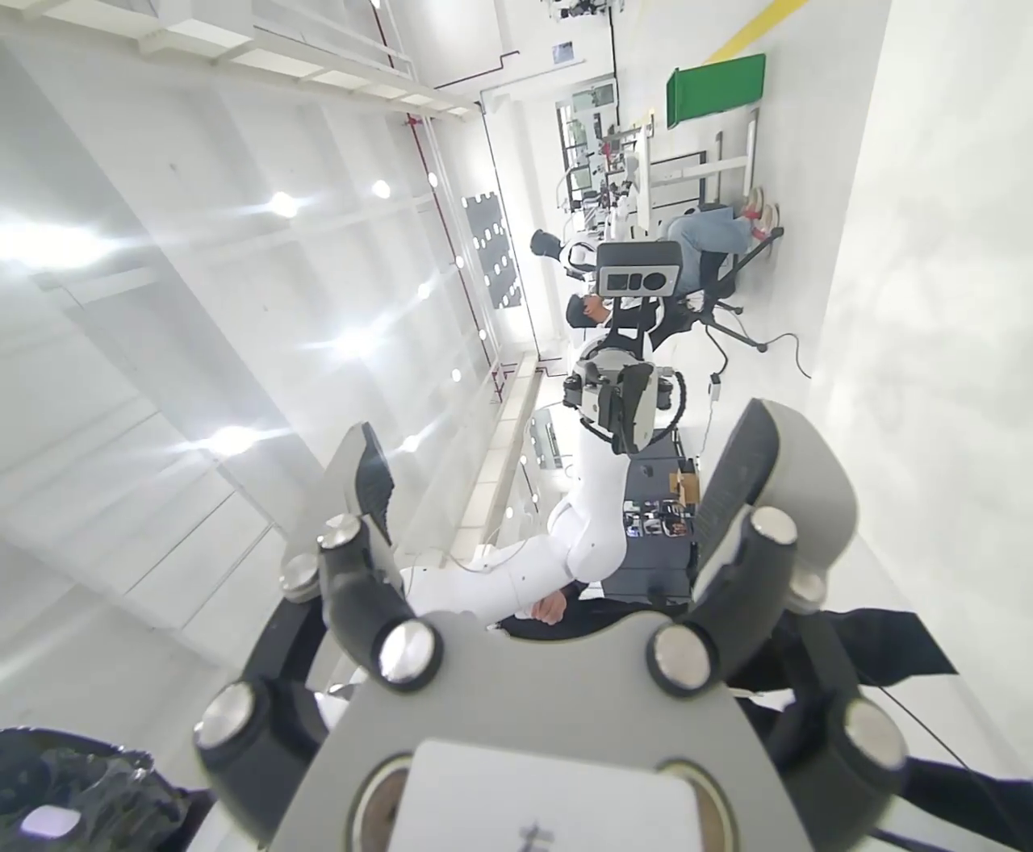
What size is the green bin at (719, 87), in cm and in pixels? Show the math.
Real size ~ 49.6 cm
Edge pixels: (667, 99), (763, 82)
Size in the image = sqrt((763 - 667)**2 + (99 - 82)**2) = 97 px
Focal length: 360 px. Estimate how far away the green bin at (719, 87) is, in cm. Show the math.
Depth = focal length * real size / size in the image = 360 * 49.6 / 97 = 184.1 cm
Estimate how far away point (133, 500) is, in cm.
310.5
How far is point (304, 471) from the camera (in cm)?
409.3
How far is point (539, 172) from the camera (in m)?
6.184
